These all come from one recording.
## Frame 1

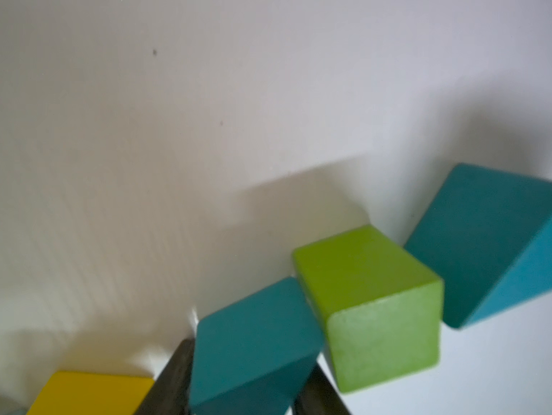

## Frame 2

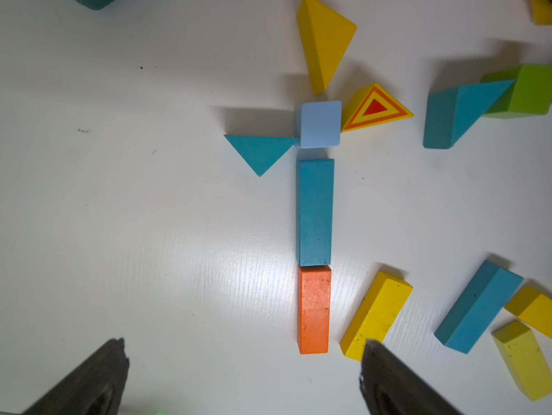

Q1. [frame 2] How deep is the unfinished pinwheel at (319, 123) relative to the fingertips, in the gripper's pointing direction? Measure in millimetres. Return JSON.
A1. {"value_mm": 126}

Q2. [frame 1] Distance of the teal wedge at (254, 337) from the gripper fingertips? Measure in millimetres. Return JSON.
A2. {"value_mm": 27}

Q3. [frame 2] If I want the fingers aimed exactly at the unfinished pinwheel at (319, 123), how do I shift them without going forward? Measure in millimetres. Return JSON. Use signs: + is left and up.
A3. {"left_mm": -56, "up_mm": 64}

